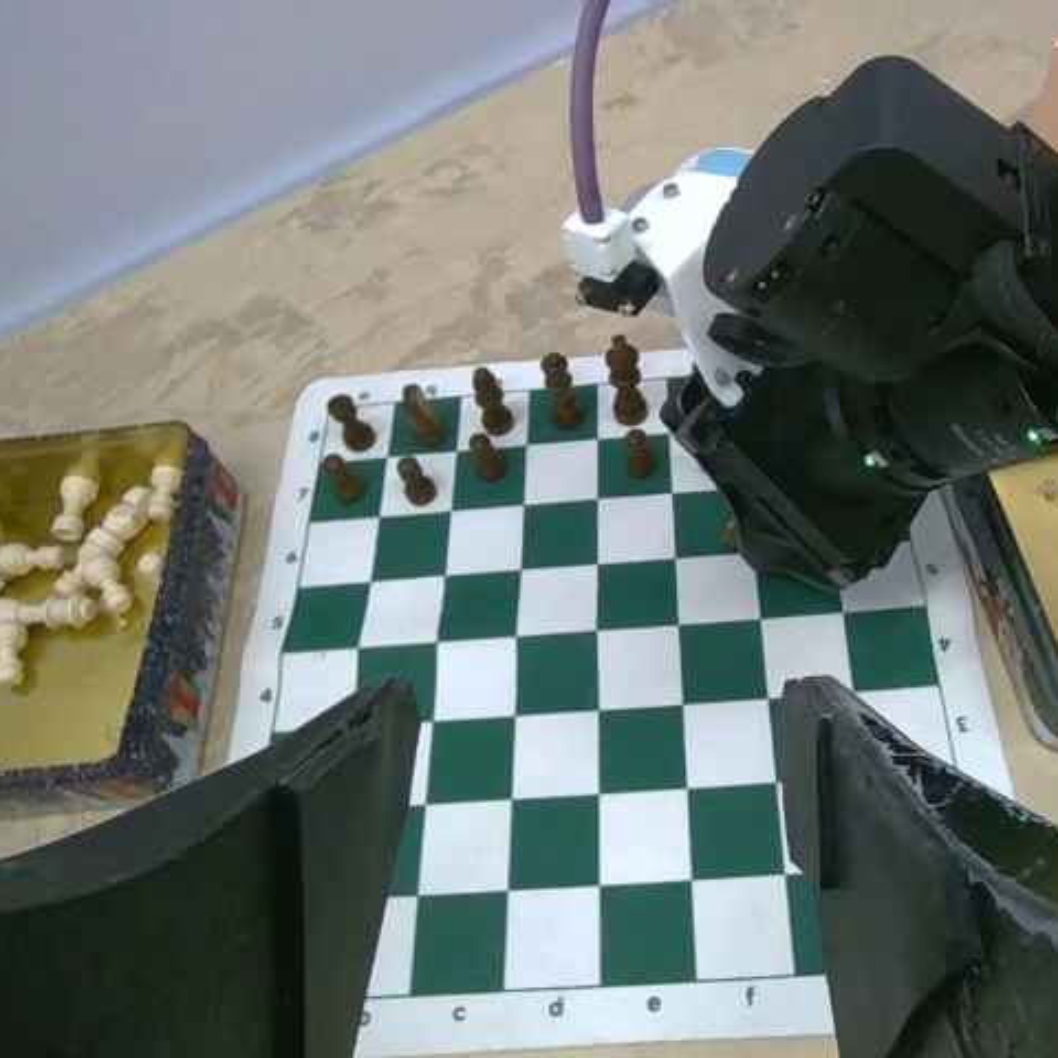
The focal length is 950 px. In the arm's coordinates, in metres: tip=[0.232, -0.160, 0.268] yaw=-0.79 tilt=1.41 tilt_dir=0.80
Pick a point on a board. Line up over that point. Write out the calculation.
Board: at (602, 898)
Going straight down, the gripper lands at: (701, 966)
Error right in the image ≈ -0.038 m
Error up in the image ≈ 0.025 m
Image right, in the arm's axes = (cos(yaw), sin(yaw)) = (cos(-0.79), sin(-0.79)) = (0.704, -0.710)
Image up, in the arm's axes = (-sin(yaw), cos(yaw)) = (0.710, 0.704)
Move = error right · image right + error up · image up = -0.038 · (0.704, -0.710) + 0.025 · (0.710, 0.704) = (-0.009, 0.045) m
Goal = tip + move = (0.232, -0.160) + (-0.009, 0.045) = (0.223, -0.115) m
Distance to move = √((-0.009)² + 0.045²) = 0.046 m
Lined up before moving (within 0.02 m)? 0.046 ≥ 0.02, so no
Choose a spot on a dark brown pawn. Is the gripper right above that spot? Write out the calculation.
Dark brown pawn: at (422, 490)
Going straight down, the gripper lands at: (701, 966)
Error right in the image ≈ -0.134 m
Error up in the image ≈ 0.220 m
Image right, in the arm's axes = (cos(yaw), sin(yaw)) = (cos(-0.79), sin(-0.79)) = (0.704, -0.710)
Image up, in the arm's axes = (-sin(yaw), cos(yaw)) = (0.710, 0.704)
Move = error right · image right + error up · image up = -0.134 · (0.704, -0.710) + 0.220 · (0.710, 0.704) = (0.062, 0.250) m
Goal = tip + move = (0.232, -0.160) + (0.062, 0.250) = (0.294, 0.090) m
Distance to move = √(0.062² + 0.250²) = 0.258 m
Lined up (within 0.02 m)? 0.258 ≥ 0.02, so no
